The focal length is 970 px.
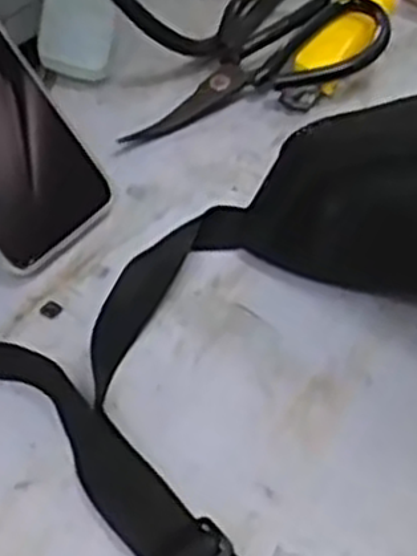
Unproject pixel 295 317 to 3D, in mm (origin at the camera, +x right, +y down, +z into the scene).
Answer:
(41, 19, 462)

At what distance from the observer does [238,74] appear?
568 mm

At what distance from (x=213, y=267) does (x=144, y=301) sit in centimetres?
4.7

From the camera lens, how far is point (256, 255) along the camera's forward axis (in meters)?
0.483

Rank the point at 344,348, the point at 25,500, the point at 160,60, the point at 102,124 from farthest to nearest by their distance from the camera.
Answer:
the point at 160,60, the point at 102,124, the point at 344,348, the point at 25,500

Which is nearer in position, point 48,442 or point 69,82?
point 48,442

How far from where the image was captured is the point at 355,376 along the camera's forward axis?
438mm

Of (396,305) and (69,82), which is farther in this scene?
(69,82)

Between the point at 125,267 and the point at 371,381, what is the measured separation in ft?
0.422

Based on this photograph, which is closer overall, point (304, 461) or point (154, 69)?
point (304, 461)

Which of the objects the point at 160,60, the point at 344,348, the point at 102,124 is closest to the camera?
the point at 344,348

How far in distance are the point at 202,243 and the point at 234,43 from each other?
0.162 m

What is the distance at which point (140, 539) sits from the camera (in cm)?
36.6

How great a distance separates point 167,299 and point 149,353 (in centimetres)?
3.4

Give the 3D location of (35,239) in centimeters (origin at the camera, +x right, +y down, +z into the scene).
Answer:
(-8.2, -1.8, 46.0)

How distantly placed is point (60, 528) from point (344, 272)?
18.2 cm

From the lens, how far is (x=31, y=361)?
407mm

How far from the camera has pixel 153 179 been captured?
52.3cm

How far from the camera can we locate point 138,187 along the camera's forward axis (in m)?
0.518

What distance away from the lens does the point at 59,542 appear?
37.0 centimetres

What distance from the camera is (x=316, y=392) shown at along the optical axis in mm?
431

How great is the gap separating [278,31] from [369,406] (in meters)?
0.264

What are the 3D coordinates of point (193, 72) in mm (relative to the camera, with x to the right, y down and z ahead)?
(-9, -127, 597)
